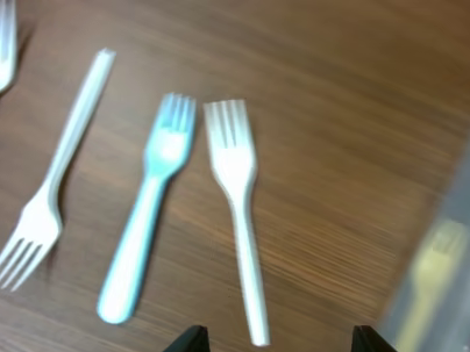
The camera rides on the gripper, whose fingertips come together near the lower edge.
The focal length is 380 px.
the white plastic fork seen at (228, 128) from gripper fingertips:
19.5 cm.
